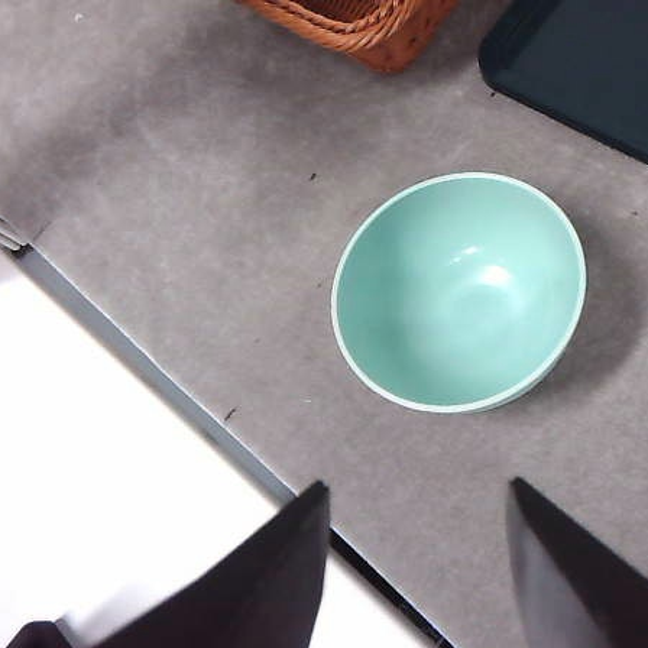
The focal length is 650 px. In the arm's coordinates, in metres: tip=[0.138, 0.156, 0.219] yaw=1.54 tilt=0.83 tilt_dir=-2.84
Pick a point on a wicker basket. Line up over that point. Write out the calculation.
Wicker basket: pixel (382, 32)
Spot straight below the gripper: (560, 575)
Error right in the image: about -0.065 m
Error up in the image: about 0.278 m
Image right, in the arm's axes = (cos(yaw), sin(yaw)) = (cos(1.54), sin(1.54)) = (0.031, 1.000)
Image up, in the arm's axes = (-sin(yaw), cos(yaw)) = (-1.000, 0.031)
Move = error right * image right + error up * image up = -0.065 * (0.031, 1.000) + 0.278 * (-1.000, 0.031) = (-0.280, -0.056) m
Goal = tip + move = (0.138, 0.156) + (-0.280, -0.056) = (-0.142, 0.100) m
Distance to move = sqrt((-0.280)^2 + (-0.056)^2) = 0.286 m
Lined up before moving (within 0.02 m)? 0.286 >= 0.02, so no
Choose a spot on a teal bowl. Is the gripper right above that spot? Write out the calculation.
Teal bowl: pixel (459, 285)
Spot straight below the gripper: (560, 575)
Error right in the image: about -0.042 m
Error up in the image: about 0.150 m
Image right, in the arm's axes = (cos(yaw), sin(yaw)) = (cos(1.54), sin(1.54)) = (0.031, 1.000)
Image up, in the arm's axes = (-sin(yaw), cos(yaw)) = (-1.000, 0.031)
Move = error right * image right + error up * image up = -0.042 * (0.031, 1.000) + 0.150 * (-1.000, 0.031) = (-0.151, -0.037) m
Goal = tip + move = (0.138, 0.156) + (-0.151, -0.037) = (-0.013, 0.119) m
Distance to move = sqrt((-0.151)^2 + (-0.037)^2) = 0.155 m
Lined up (within 0.02 m)? 0.155 >= 0.02, so no
